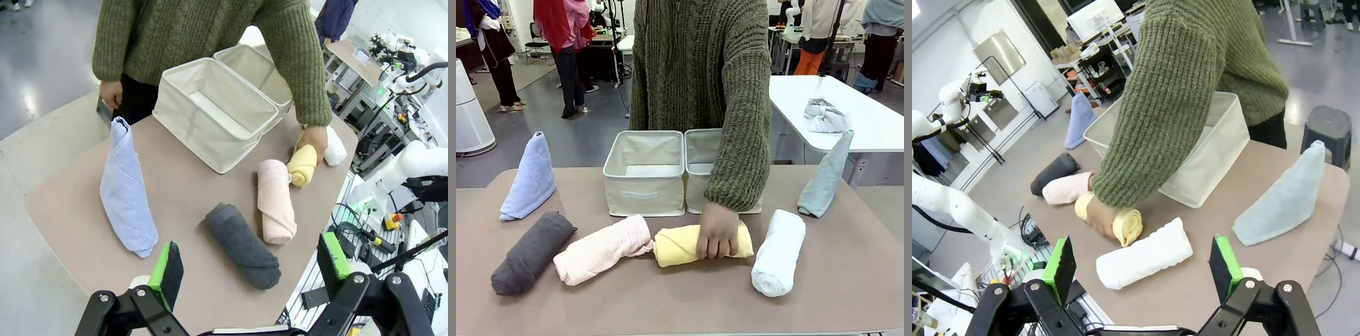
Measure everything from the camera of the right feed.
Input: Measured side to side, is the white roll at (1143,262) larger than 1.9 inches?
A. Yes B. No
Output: A
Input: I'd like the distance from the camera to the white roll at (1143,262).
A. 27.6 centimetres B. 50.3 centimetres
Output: B
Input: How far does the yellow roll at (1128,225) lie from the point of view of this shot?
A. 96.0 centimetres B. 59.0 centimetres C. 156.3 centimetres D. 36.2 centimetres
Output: B
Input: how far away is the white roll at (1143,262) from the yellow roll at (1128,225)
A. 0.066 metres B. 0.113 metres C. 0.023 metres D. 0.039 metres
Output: B
